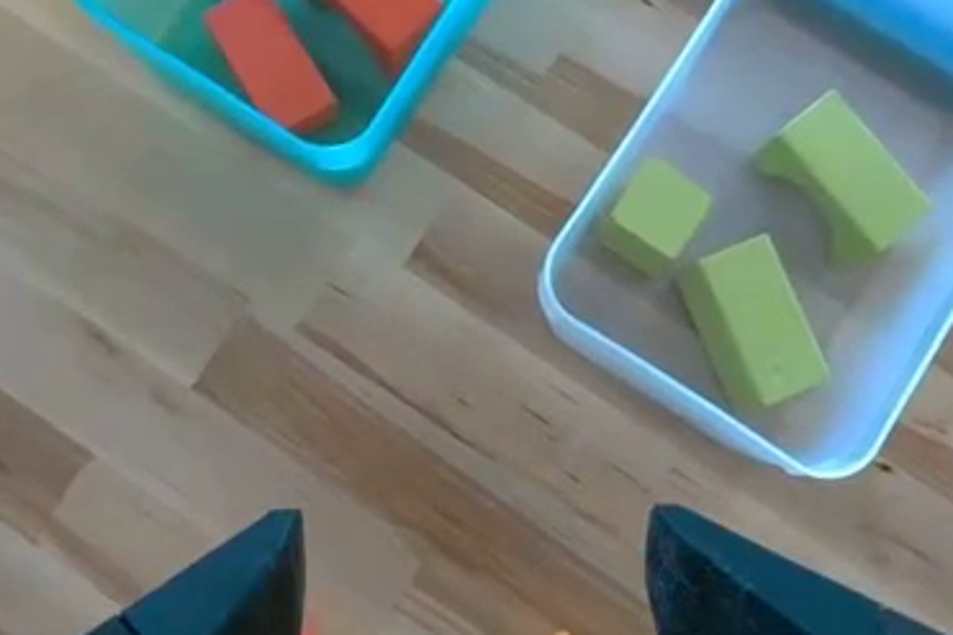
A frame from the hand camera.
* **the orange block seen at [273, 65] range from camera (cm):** 34
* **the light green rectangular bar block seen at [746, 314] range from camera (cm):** 31
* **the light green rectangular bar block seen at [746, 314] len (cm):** 6
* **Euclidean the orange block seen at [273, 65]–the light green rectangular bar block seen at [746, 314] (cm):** 21
